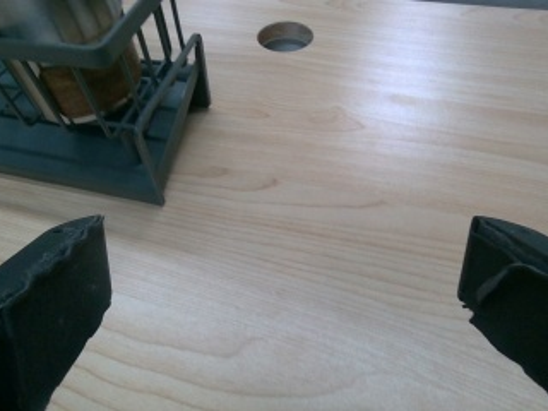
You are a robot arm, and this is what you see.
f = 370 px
The estimated distance from the cup located at [52, 24] to the spot at [410, 19] is 0.30 m.
The cup located at [52, 24] lies at roughly 0.15 m from the camera.
The estimated distance from the spot at [531, 213] to the rack located at [19, 146] is 0.32 m.
The spot at [511, 23] lies at roughly 0.33 m from the camera.
By my estimate, the rack located at [19, 146] is 0.23 m from the camera.
